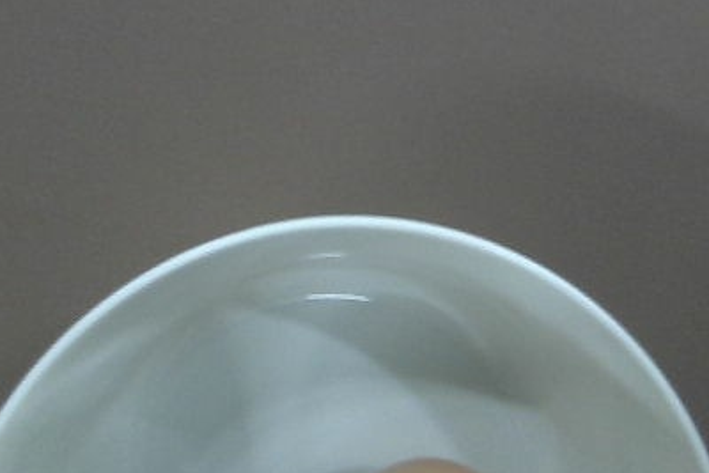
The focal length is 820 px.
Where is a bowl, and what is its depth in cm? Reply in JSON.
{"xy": [208, 415], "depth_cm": 15.9}
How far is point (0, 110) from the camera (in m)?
0.17
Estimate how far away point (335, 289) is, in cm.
16.5
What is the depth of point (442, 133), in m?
0.17
